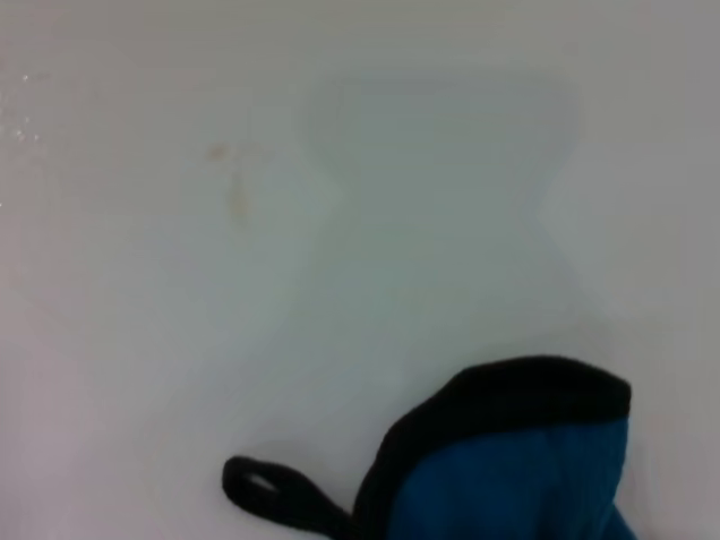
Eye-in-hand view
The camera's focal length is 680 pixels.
Looking through the camera, the surface at (x=423, y=205) is about 8.3 inches away.
In this image, the depth of the surface at (x=234, y=489) is roughly 7.7 inches.
The surface at (x=423, y=205) and the surface at (x=327, y=53) sit about 2.2 inches from each other.
In the real scene, the surface at (x=234, y=489) and the surface at (x=217, y=242) are separated by 2.8 inches, point to point.
The picture puts the surface at (x=327, y=53) at a depth of 8.4 inches.
